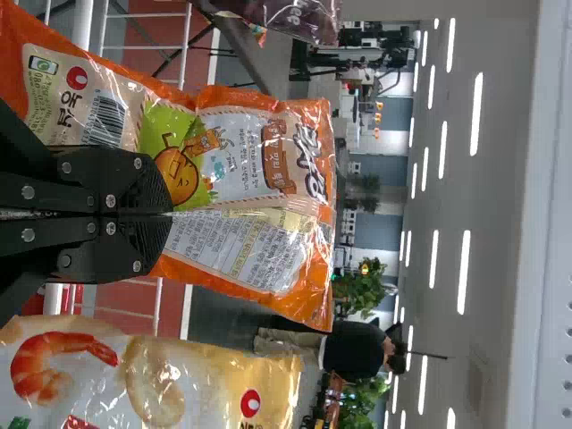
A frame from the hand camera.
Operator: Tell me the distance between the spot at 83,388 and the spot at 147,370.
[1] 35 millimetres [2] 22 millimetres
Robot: 1
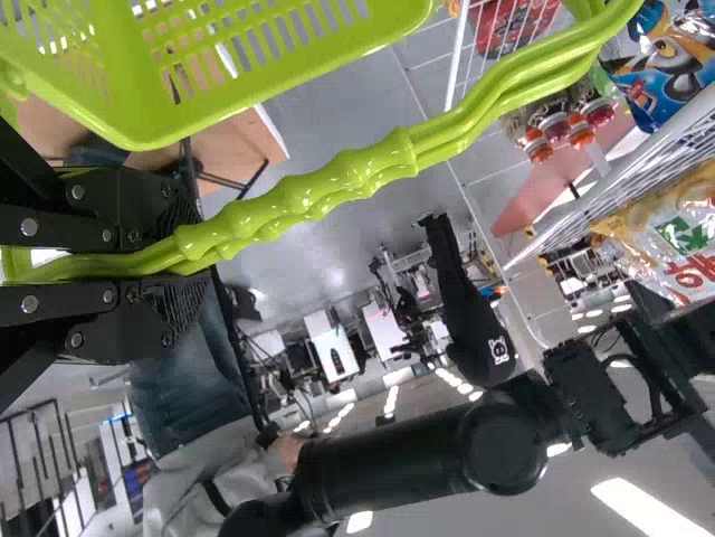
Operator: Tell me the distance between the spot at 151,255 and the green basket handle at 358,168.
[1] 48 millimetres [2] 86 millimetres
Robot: 2
